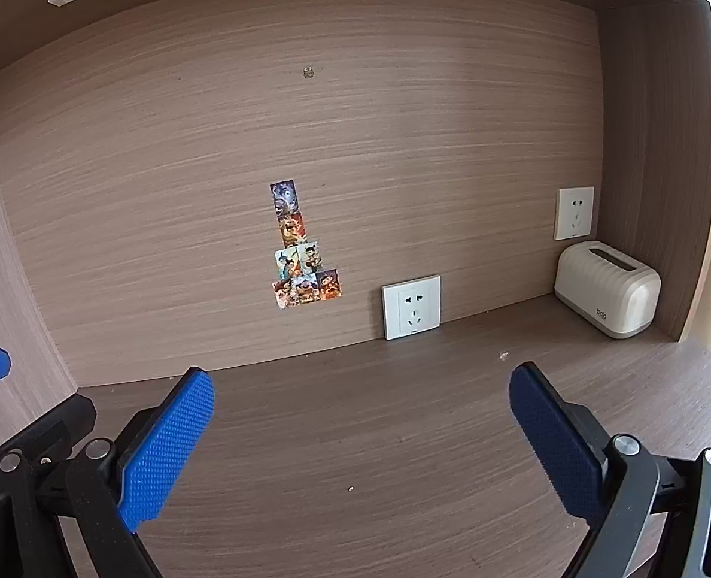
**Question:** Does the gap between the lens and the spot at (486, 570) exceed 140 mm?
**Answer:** Yes.

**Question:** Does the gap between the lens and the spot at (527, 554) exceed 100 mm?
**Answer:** Yes.

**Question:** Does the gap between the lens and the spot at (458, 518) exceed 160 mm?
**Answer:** Yes.

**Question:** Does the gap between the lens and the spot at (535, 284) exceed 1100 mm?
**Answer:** No.

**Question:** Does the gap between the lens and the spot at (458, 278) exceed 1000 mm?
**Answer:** No.

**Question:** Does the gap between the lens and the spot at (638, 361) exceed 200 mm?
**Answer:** Yes.

